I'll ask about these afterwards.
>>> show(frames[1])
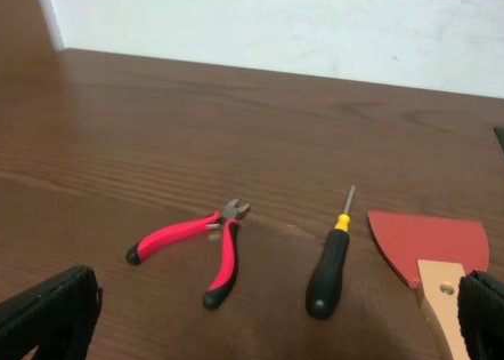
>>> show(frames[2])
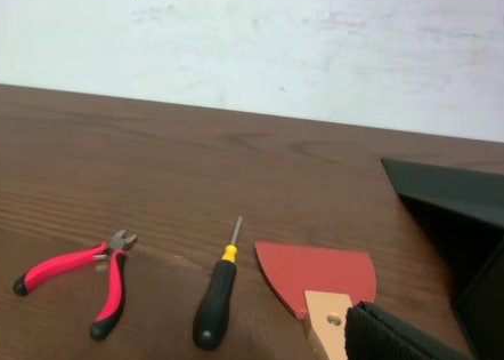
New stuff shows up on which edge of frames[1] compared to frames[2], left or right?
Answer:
Left.
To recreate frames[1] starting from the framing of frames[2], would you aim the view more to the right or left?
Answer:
Left.
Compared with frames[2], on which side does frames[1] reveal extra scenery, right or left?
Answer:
Left.
